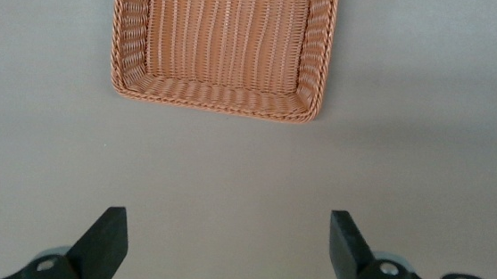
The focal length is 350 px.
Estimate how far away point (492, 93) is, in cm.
59.9
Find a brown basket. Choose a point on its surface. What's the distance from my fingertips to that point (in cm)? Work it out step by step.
Where the fingertips would meet: at (229, 228), depth: about 16.4 cm
Brown basket: at (226, 31), depth: about 60.0 cm
Forward = object depth - fingertip depth = 60.0 - 16.4 = 43.6 cm
Right of the fingertips: about -3.2 cm
Down from the fingertips: about -17.8 cm
Total distance = sqrt(forward^2 + right^2 + down^2) = sqrt(43.6^2 + (-3.2)^2 + (-17.8)^2) = 47.2 cm
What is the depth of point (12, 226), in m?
0.680
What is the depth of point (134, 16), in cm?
57.8
